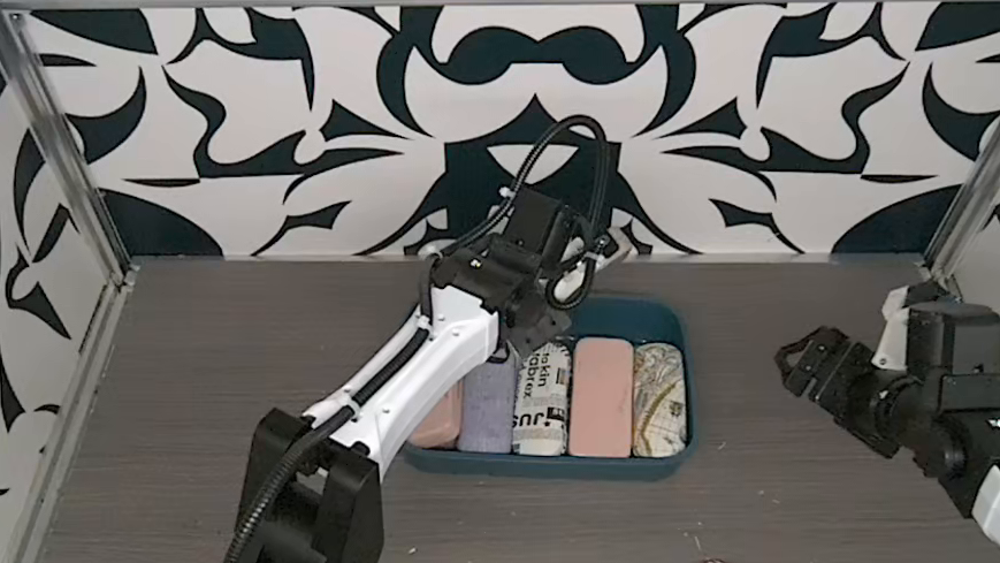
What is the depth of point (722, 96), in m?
1.08
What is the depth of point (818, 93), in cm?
107.7
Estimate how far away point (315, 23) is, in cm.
99.7
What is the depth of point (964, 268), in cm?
125.7
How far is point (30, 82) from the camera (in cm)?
101.3
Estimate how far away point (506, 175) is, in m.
1.17
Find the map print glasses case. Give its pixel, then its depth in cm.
(659, 377), 101.5 cm
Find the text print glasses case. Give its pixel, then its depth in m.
(540, 412), 0.984 m
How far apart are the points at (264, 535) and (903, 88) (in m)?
0.93
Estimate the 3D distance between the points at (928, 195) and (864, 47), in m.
0.27
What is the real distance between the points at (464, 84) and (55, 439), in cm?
67.8
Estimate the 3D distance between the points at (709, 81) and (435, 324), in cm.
58.2
